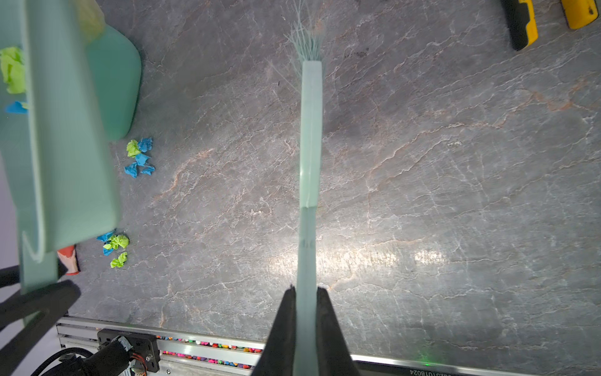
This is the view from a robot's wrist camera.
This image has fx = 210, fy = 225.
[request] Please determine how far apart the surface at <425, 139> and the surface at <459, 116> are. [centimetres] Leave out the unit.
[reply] 3.7
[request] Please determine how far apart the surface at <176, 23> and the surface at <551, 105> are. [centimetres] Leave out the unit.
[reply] 48.8
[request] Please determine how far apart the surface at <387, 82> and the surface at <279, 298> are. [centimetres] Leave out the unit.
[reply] 31.2
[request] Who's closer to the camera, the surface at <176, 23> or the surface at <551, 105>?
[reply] surface at <551, 105>
